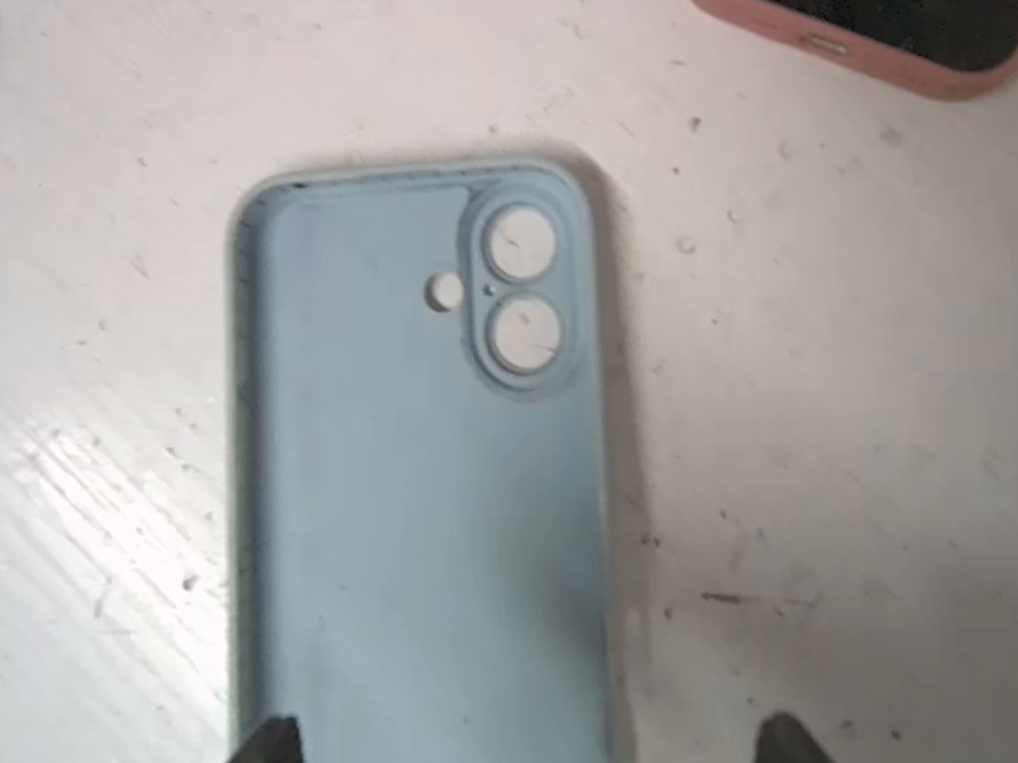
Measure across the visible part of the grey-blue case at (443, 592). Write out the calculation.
Actual size ≈ 7.5 cm
Opposite edges: (236, 604), (609, 583)
Apparent size = √((609 − 236)² + (604 − 583)²) = 374 px
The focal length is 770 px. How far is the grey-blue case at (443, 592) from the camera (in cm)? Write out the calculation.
Distance = focal length × actual size ÷ apparent size = 770 × 7.5 ÷ 374 = 15.4 cm
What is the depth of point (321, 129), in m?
0.168
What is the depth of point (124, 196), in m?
0.168
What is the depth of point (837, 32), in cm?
15.6
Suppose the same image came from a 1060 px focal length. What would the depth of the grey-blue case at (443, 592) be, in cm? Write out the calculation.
Distance = focal length × actual size ÷ apparent size = 1060 × 7.5 ÷ 374 = 21.3 cm
